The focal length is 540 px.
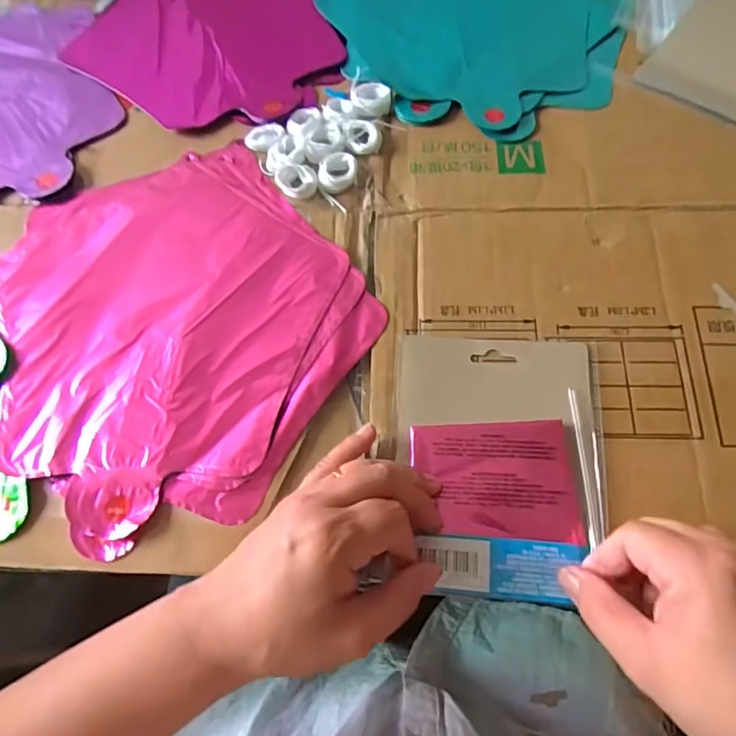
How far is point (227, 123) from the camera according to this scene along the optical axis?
0.437 meters

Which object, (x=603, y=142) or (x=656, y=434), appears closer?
(x=656, y=434)

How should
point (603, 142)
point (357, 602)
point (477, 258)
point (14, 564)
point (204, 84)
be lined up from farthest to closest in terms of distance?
point (204, 84)
point (603, 142)
point (477, 258)
point (14, 564)
point (357, 602)

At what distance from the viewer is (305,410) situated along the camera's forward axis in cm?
33.1

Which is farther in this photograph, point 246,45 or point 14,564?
point 246,45

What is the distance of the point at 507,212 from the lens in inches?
14.82

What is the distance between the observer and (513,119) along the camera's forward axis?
416mm

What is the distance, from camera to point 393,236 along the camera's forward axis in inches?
14.93

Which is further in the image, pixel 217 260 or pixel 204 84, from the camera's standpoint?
pixel 204 84

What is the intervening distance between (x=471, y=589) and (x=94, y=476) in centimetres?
22.4

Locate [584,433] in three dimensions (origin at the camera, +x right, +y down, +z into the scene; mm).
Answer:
(127, 38, 316)

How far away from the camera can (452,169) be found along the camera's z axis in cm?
39.9

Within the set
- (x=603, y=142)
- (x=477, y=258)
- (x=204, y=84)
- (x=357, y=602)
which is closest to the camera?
(x=357, y=602)

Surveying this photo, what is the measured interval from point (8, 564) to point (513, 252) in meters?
0.358

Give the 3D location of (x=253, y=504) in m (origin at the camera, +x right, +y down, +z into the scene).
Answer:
(-0.066, 0.079, 0.312)

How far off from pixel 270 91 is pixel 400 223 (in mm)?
176

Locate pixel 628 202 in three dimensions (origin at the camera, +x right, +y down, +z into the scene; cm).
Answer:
(18.2, -11.6, 37.8)

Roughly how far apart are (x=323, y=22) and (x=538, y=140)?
227 millimetres

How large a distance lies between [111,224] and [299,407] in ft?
0.679

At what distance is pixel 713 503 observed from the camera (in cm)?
30.1

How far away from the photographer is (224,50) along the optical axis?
1.550 ft

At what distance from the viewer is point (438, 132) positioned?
16.40 inches

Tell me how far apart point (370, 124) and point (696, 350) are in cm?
27.7
